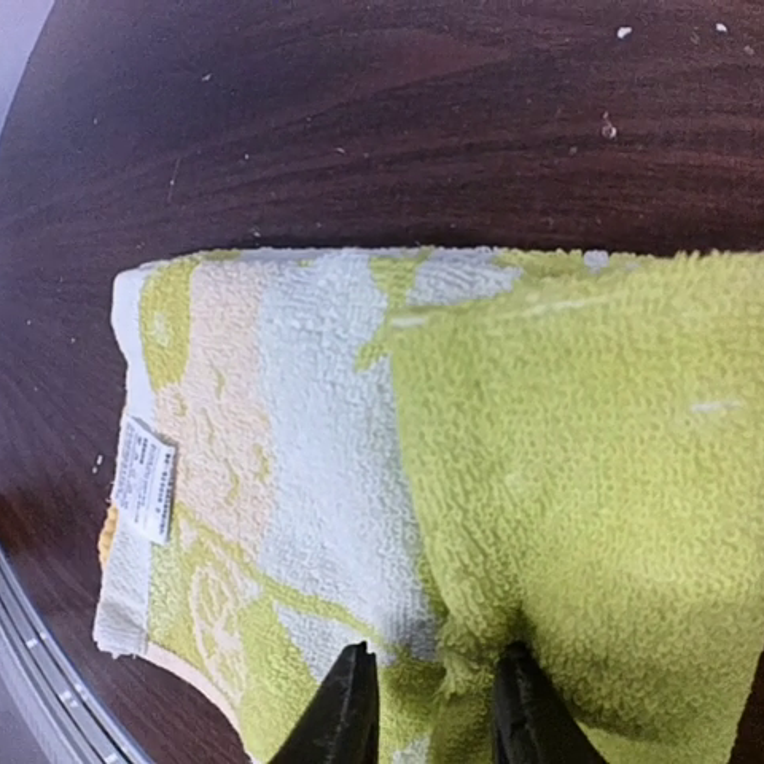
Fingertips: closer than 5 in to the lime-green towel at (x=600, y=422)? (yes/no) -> yes
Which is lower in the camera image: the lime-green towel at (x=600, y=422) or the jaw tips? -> The jaw tips are lower in the camera image.
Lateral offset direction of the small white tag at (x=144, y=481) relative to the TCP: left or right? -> Left, no doubt.
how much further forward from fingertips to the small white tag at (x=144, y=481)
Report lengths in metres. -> The small white tag at (x=144, y=481) is 0.06 m ahead.
